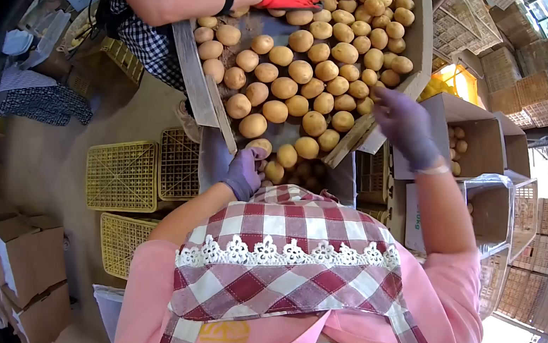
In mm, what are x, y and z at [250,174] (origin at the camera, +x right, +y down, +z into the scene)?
(-44, 5, 408)

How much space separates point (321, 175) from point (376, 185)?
0.771 ft

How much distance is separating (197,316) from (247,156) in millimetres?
304

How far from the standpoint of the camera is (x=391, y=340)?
123mm

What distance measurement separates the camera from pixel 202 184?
22.14 inches

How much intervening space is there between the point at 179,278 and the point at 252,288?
69 millimetres

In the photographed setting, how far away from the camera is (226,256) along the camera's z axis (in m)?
0.19

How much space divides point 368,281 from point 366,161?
0.81 m

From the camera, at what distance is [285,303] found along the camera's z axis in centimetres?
14.8

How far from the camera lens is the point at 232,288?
0.17 m

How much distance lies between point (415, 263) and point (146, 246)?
35.5 cm

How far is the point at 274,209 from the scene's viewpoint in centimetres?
24.8

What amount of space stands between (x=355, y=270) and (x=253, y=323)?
0.356 ft

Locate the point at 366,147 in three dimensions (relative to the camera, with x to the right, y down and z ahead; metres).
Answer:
(0.184, -0.051, 0.408)

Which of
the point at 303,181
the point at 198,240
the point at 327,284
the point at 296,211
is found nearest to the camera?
the point at 327,284

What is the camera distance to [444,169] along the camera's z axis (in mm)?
255

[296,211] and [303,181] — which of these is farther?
[303,181]

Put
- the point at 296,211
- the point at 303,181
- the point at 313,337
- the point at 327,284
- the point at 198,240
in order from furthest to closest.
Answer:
the point at 303,181 > the point at 296,211 > the point at 198,240 > the point at 327,284 > the point at 313,337

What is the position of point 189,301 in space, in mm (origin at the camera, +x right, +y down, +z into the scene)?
(-75, 108, 152)

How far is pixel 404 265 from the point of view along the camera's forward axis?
0.21 m

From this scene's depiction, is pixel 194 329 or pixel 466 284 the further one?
pixel 466 284

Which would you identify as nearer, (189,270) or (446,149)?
(189,270)

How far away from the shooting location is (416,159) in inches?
10.40
